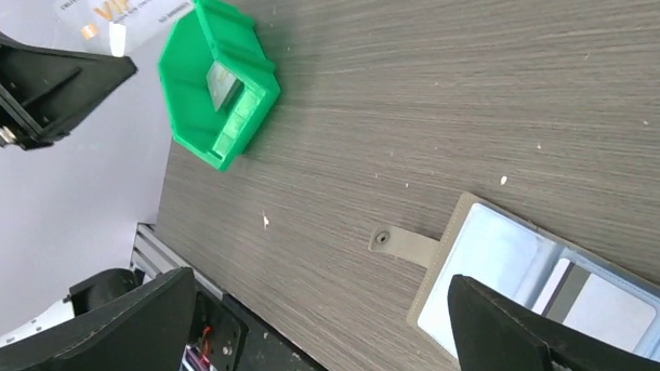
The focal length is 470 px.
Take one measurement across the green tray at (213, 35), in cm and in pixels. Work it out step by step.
True size: about 17.0 cm
Opposite edges: (174, 137), (249, 17)
Apparent size = sqrt((249 - 174)^2 + (137 - 17)^2) = 142 px
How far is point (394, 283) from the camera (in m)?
0.363
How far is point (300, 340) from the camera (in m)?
0.446
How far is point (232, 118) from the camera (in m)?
0.499
